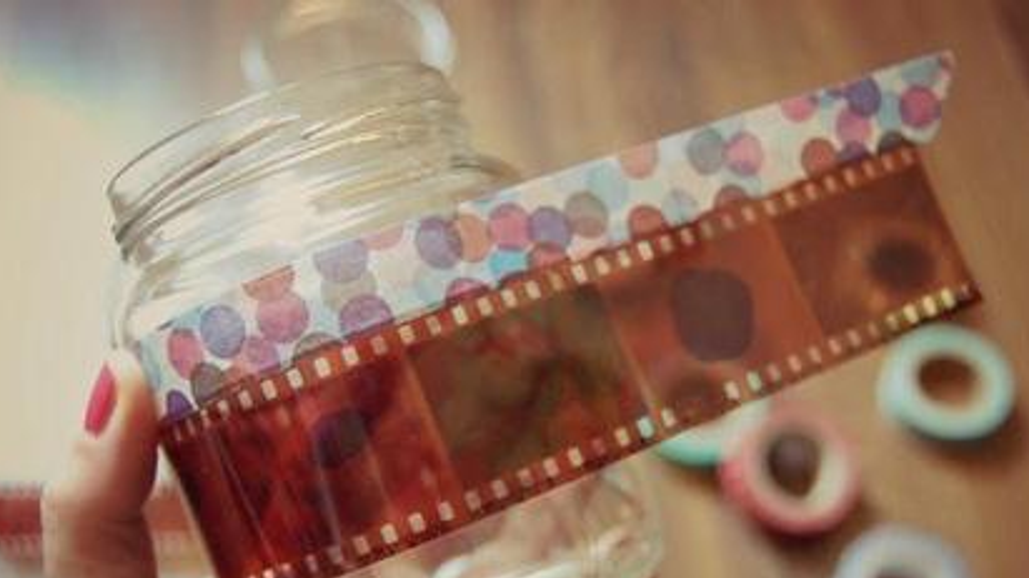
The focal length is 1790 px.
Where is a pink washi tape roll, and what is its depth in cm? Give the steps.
Location: (792, 474)
Opposite edges: (729, 454), (857, 494)
Span in the image = sqrt((857 - 729)^2 + (494 - 454)^2) = 134 px
True span: about 3.7 cm
Depth = focal length * true span / span in the image = 1790 * 3.7 / 134 = 49.4 cm
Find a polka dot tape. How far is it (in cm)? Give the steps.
Location: (537, 226)
Opposite edges: (146, 369), (950, 76)
Span in the image = sqrt((950 - 146)^2 + (369 - 76)^2) = 856 px
True span: about 16.4 cm
Depth = focal length * true span / span in the image = 1790 * 16.4 / 856 = 34.3 cm
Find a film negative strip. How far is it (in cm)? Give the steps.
Location: (559, 374)
Opposite edges: (199, 516), (942, 223)
Span in the image = sqrt((942 - 199)^2 + (516 - 223)^2) = 799 px
True span: about 15.5 cm
Depth = focal length * true span / span in the image = 1790 * 15.5 / 799 = 34.7 cm
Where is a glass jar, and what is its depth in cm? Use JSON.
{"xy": [271, 223], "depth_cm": 37.8}
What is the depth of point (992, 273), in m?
0.52
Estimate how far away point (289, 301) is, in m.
0.34
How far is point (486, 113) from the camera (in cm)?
53.9
